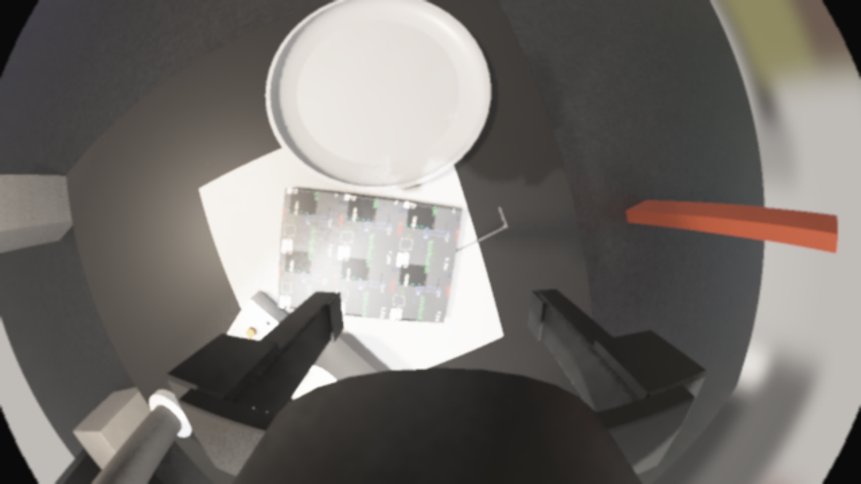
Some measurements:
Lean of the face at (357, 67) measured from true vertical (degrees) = 90
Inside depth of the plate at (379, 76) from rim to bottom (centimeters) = 2
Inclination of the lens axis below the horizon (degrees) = 77
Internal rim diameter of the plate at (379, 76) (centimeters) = 25
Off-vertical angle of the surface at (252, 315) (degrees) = 90
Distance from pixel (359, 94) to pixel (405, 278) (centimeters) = 22
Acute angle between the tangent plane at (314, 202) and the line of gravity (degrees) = 90
